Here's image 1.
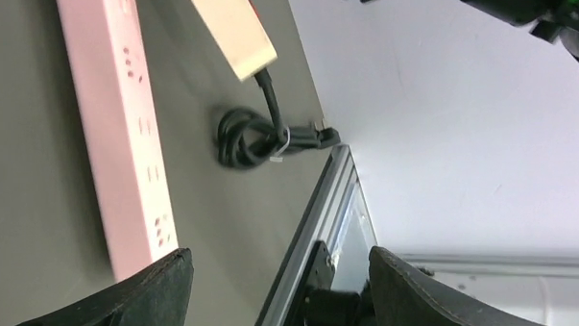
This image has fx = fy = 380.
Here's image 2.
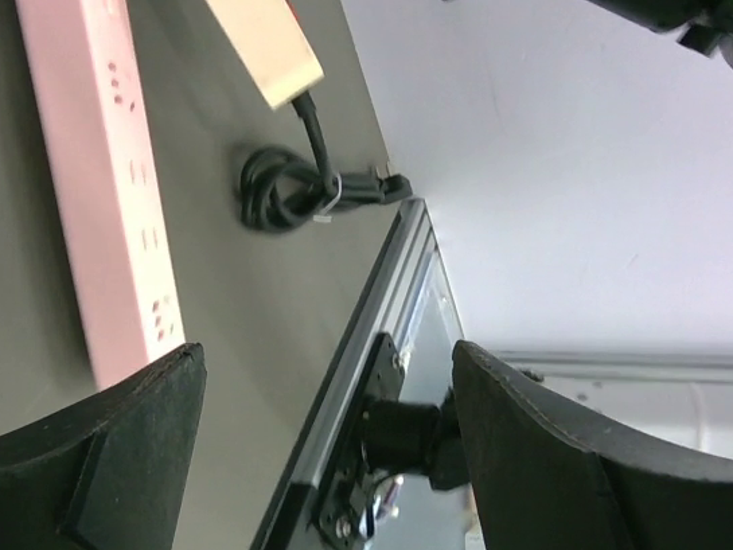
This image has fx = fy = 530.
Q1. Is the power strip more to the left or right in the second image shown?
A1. left

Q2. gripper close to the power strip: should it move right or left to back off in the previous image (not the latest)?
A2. right

